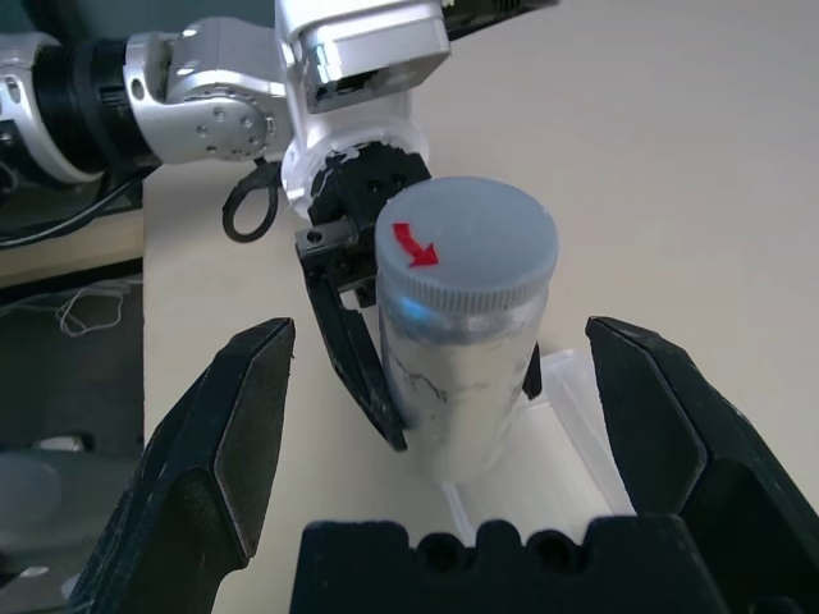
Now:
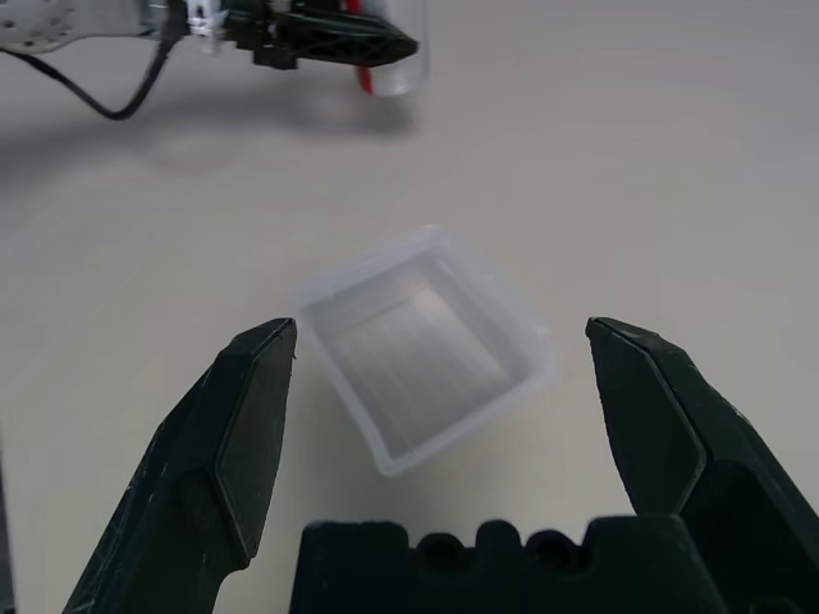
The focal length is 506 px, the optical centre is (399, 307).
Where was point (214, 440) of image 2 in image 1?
on the gripper
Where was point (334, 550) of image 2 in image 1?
on the gripper
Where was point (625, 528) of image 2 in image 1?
on the gripper
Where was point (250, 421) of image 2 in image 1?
on the gripper
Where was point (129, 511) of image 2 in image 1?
on the gripper
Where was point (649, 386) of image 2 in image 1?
on the gripper
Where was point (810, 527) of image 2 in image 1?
on the gripper
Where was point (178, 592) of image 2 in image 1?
on the gripper
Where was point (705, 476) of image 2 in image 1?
on the gripper
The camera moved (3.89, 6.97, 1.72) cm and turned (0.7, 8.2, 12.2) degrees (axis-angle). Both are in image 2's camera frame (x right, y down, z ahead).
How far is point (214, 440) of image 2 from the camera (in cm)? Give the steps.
In image 1: it moves with the camera, so can't triangulate
Estimated depth ≈ 7.8 cm
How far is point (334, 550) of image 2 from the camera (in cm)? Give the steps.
In image 1: it moves with the camera, so can't triangulate
Estimated depth ≈ 6.1 cm
